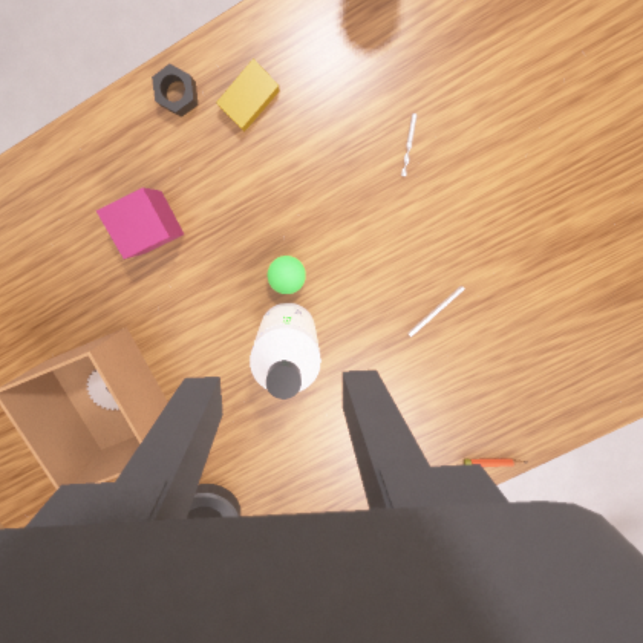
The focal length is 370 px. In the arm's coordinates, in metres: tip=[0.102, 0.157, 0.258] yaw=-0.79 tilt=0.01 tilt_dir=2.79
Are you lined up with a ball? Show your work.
Ball: pixel (287, 274)
Spot straight below the gripper: (291, 278)
Gap right in the picture ≈ -0.004 m
Gap up in the picture ≈ 0.004 m
Picture right, in the arm's axes = (cos(yaw), sin(yaw)) = (cos(-0.79), sin(-0.79)) = (0.704, -0.710)
Picture up, in the arm's axes = (-sin(yaw), cos(yaw)) = (0.710, 0.704)
Move = gap right · picture right + gap up · picture up = -0.004 · (0.704, -0.710) + 0.004 · (0.710, 0.704) = (0.000, 0.006) m
Target = tip + move = (0.102, 0.157) + (0.000, 0.006) = (0.102, 0.163) m
Distance to move = √(0.000² + 0.006²) = 0.006 m
Lined up (within 0.02 m)? 0.006 < 0.02, so yes
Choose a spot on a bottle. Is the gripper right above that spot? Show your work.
Bottle: pixel (285, 351)
Spot straight below the gripper: (291, 278)
Gap right in the picture ≈ -0.007 m
Gap up in the picture ≈ -0.051 m
Picture right, in the arm's axes = (cos(yaw), sin(yaw)) = (cos(-0.79), sin(-0.79)) = (0.704, -0.710)
Picture up, in the arm's axes = (-sin(yaw), cos(yaw)) = (0.710, 0.704)
Move = gap right · picture right + gap up · picture up = -0.007 · (0.704, -0.710) + (-0.051) · (0.710, 0.704) = (-0.041, -0.031) m
Target = tip + move = (0.102, 0.157) + (-0.041, -0.031) = (0.061, 0.126) m
Distance to move = √((-0.041)² + (-0.031)²) = 0.051 m
Lined up (within 0.02 m)? 0.051 ≥ 0.02, so no
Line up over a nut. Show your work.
Nut: pixel (164, 84)
Spot straight below the gripper: (291, 278)
Gap right in the picture ≈ -0.123 m
Gap up in the picture ≈ 0.199 m
Picture right, in the arm's axes = (cos(yaw), sin(yaw)) = (cos(-0.79), sin(-0.79)) = (0.704, -0.710)
Picture up, in the arm's axes = (-sin(yaw), cos(yaw)) = (0.710, 0.704)
Move = gap right · picture right + gap up · picture up = -0.123 · (0.704, -0.710) + 0.199 · (0.710, 0.704) = (0.055, 0.227) m
Target = tip + move = (0.102, 0.157) + (0.055, 0.227) = (0.157, 0.384) m
Distance to move = √(0.055² + 0.227²) = 0.234 m
Lined up already (within 0.02 m)? 0.234 ≥ 0.02, so no
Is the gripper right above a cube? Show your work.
Cube: pixel (140, 222)
Spot straight below the gripper: (291, 278)
Gap right in the picture ≈ -0.147 m
Gap up in the picture ≈ 0.063 m
Picture right, in the arm's axes = (cos(yaw), sin(yaw)) = (cos(-0.79), sin(-0.79)) = (0.704, -0.710)
Picture up, in the arm's axes = (-sin(yaw), cos(yaw)) = (0.710, 0.704)
Move = gap right · picture right + gap up · picture up = -0.147 · (0.704, -0.710) + 0.063 · (0.710, 0.704) = (-0.059, 0.149) m
Target = tip + move = (0.102, 0.157) + (-0.059, 0.149) = (0.043, 0.306) m
Distance to move = √((-0.059)² + 0.149²) = 0.160 m
Lined up (within 0.02 m)? 0.160 ≥ 0.02, so no
